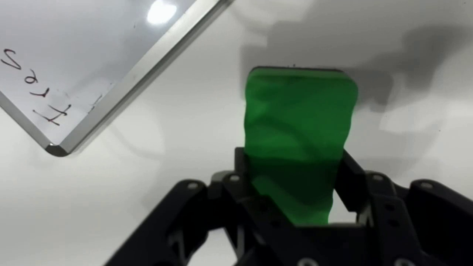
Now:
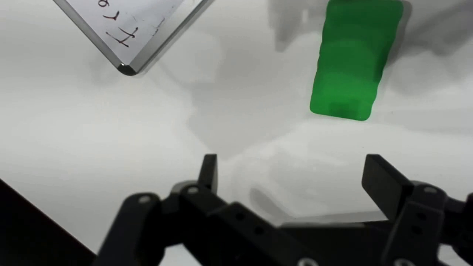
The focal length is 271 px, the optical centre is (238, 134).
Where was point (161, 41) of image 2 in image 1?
[98, 119]
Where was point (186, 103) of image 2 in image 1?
[129, 184]
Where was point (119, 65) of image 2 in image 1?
[48, 145]
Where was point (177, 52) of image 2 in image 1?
[117, 129]
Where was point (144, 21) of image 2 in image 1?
[78, 98]
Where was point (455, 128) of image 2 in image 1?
hidden
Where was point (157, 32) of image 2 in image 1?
[93, 109]
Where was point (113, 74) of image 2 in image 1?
[42, 156]
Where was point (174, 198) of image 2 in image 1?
on the gripper
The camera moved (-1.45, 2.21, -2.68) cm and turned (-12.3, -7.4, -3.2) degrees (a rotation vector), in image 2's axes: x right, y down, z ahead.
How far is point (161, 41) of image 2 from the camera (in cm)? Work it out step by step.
Match in image 1: (98, 119)
Lens distortion: small
Corrected for the turn = (98, 119) rotated by (12.3, 7.4, 3.2) degrees = (138, 55)
Parallax in x = 138 - 161 = -23 px
Pixels from centre = 138 - 238 = -100 px
Depth = (focal length * move right - pixels from centre * move ahead) / parallax = (271 * (-1.45) - (-100) * (-2.68)) / (-23) = (-392.95 - 268) / (-23) = -660.95 / (-23) = 28.7 cm
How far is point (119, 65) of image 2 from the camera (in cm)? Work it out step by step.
Match in image 1: (48, 145)
Lens distortion: small
Corrected for the turn = (48, 145) rotated by (12.3, 7.4, 3.2) degrees = (95, 79)
Parallax in x = 95 - 119 = -24 px
Pixels from centre = 95 - 238 = -143 px
Depth = (focal length * move right - pixels from centre * move ahead) / parallax = (271 * (-1.45) - (-143) * (-2.68)) / (-24) = (-392.95 - 383.24) / (-24) = -776.19 / (-24) = 32.3 cm
